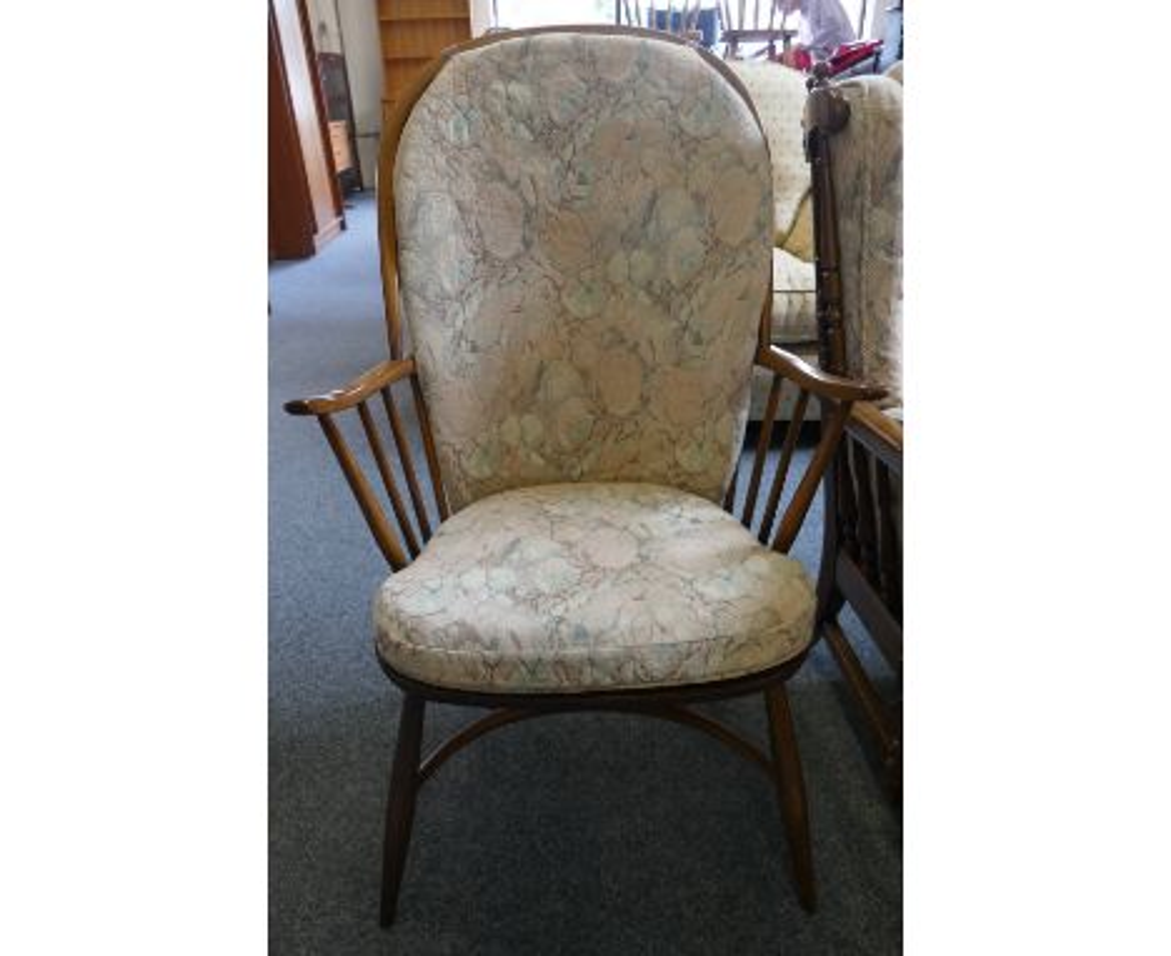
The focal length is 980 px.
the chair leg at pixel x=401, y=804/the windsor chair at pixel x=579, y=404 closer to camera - the chair leg
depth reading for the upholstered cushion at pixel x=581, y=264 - 4.5 feet
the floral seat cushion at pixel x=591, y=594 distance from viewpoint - 3.6 feet
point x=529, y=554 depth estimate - 3.8 feet
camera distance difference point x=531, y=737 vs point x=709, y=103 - 0.7 feet
